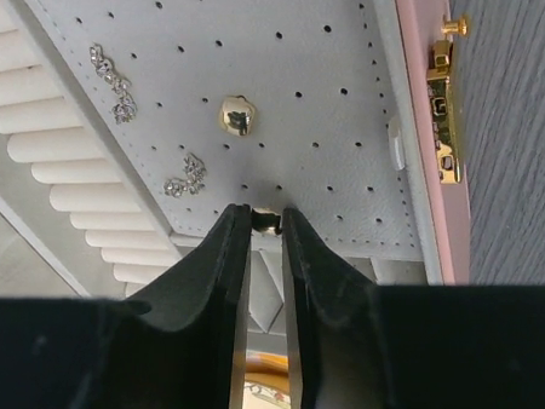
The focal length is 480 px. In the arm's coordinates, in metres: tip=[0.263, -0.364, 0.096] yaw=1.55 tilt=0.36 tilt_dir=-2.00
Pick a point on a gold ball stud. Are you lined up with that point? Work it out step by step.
Gold ball stud: pixel (459, 26)
Going straight down, the gripper lands at: (268, 205)
Gap right in the image ≈ 0.045 m
Gap up in the image ≈ 0.045 m
Image right, in the arm's axes = (cos(yaw), sin(yaw)) = (cos(1.55), sin(1.55)) = (0.021, 1.000)
Image up, in the arm's axes = (-sin(yaw), cos(yaw)) = (-1.000, 0.021)
Move = gap right × image right + gap up × image up = 0.045 × (0.021, 1.000) + 0.045 × (-1.000, 0.021) = (-0.044, 0.046) m
Target = tip + move = (0.263, -0.364) + (-0.044, 0.046) = (0.219, -0.318) m
Distance to move = √((-0.044)² + 0.046²) = 0.064 m
Lined up (within 0.02 m)? 0.064 ≥ 0.02, so no
